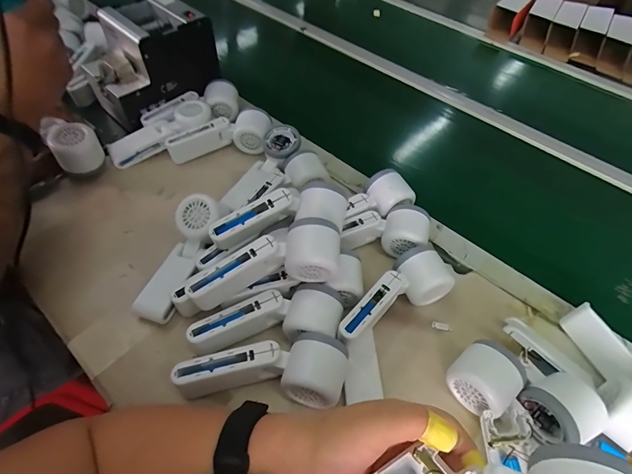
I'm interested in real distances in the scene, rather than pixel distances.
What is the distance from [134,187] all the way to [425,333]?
1.419 feet

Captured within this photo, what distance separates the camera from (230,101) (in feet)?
1.857

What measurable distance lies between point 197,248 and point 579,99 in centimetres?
88.1

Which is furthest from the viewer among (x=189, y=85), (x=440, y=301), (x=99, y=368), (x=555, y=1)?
(x=555, y=1)

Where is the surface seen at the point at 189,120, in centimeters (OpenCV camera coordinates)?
(-18.6, -17.2, 51.4)

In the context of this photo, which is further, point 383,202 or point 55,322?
point 383,202

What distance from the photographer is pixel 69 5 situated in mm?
620

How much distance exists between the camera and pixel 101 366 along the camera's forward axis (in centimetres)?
35.8

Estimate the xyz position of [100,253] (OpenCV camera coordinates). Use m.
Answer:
(-0.261, 0.020, 0.424)

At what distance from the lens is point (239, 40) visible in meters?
1.376

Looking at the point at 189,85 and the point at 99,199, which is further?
the point at 189,85

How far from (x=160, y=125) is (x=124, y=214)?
0.503 ft

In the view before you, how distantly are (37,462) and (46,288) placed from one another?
198mm

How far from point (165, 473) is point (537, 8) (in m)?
1.139

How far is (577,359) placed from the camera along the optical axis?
38.7 cm

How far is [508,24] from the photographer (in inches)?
34.20

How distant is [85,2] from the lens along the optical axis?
699 millimetres

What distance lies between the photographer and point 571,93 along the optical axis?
796 mm

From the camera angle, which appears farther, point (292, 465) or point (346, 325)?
point (346, 325)

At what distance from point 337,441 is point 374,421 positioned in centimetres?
2.8

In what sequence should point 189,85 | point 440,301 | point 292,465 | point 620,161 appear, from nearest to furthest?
point 292,465 → point 440,301 → point 189,85 → point 620,161

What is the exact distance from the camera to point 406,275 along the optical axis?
1.363 feet

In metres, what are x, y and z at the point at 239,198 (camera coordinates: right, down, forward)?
(-0.106, -0.053, 0.487)
